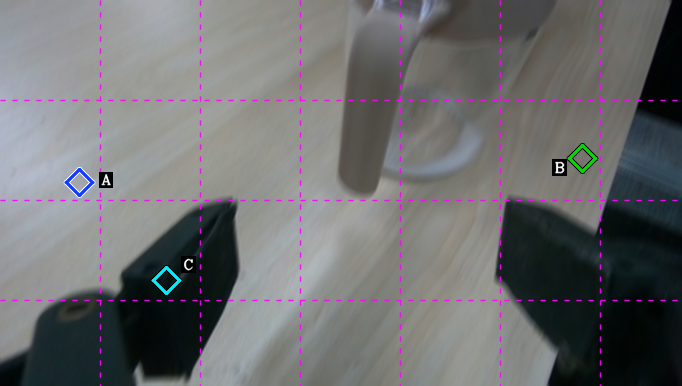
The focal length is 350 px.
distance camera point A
approx. 6.7 inches

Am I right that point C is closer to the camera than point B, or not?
yes

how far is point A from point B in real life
approx. 10.6 inches

